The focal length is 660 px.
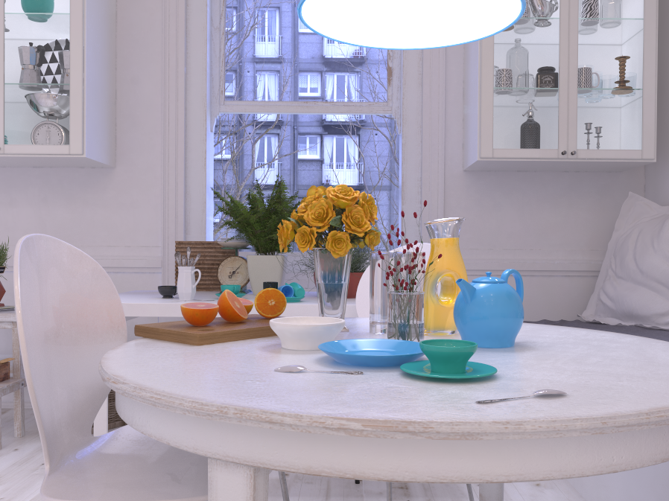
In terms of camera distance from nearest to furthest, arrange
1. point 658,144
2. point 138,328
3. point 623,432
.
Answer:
1. point 623,432
2. point 138,328
3. point 658,144

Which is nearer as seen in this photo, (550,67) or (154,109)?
(550,67)

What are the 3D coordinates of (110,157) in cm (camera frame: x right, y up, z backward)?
(-113, 47, -338)

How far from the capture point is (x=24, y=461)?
2.54 metres

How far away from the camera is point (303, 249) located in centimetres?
146

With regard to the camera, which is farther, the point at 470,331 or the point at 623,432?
the point at 470,331

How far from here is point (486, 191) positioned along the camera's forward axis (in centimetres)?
340

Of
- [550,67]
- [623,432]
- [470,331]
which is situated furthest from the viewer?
[550,67]

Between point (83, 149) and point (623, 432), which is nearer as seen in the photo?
point (623, 432)

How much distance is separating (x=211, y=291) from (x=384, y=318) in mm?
1770

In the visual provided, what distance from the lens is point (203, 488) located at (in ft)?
3.37

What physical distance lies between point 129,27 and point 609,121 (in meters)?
2.43

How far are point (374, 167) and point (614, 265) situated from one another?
3.84 meters

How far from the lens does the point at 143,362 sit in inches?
43.1

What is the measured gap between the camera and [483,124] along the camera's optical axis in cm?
301

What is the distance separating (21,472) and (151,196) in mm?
1502

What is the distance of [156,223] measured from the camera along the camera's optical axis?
11.3ft

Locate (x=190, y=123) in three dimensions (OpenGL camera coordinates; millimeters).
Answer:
(-751, 665, -3477)

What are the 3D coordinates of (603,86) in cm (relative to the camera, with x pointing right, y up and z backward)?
(123, 75, -300)

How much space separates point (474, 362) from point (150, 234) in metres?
2.69

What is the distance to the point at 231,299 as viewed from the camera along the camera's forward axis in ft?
4.83

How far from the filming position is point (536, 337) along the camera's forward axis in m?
1.43

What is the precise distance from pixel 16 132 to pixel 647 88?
2.89 metres
